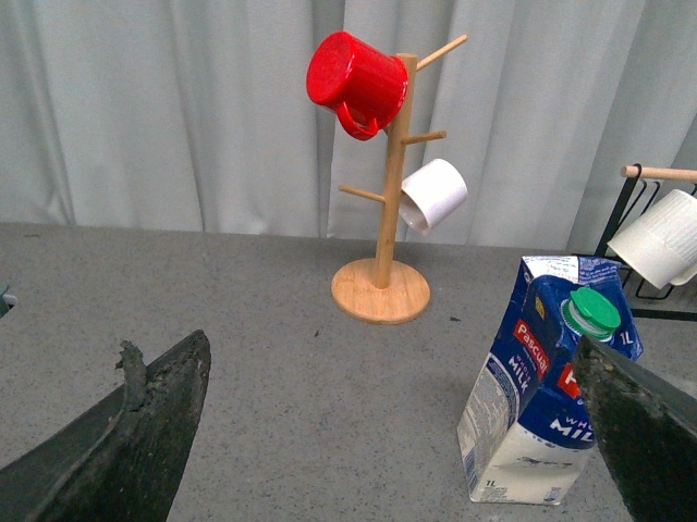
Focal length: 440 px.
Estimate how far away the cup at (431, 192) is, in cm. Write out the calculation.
True size ≈ 8.4 cm
Endpoints: (403, 217), (457, 171)
Apparent size = √((457 − 403)² + (217 − 171)²) = 71 px
Depth = focal length × true size / apparent size = 440 × 8.4 / 71 = 52.1 cm
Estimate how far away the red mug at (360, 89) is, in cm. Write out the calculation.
True size ≈ 9.2 cm
Endpoints: (310, 64), (399, 109)
Apparent size = √((399 − 310)² + (109 − 64)²) = 100 px
Depth = focal length × true size / apparent size = 440 × 9.2 / 100 = 40.5 cm
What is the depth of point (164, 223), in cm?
68.0
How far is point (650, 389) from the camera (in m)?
0.078
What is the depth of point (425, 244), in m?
0.692
